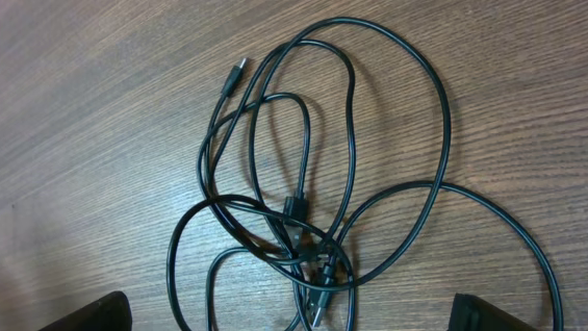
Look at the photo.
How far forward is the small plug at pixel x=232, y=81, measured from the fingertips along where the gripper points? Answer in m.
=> Close to 0.165 meters.
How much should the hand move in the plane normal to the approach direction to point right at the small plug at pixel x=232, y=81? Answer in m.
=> Move 0.043 meters left and 0.041 meters up.
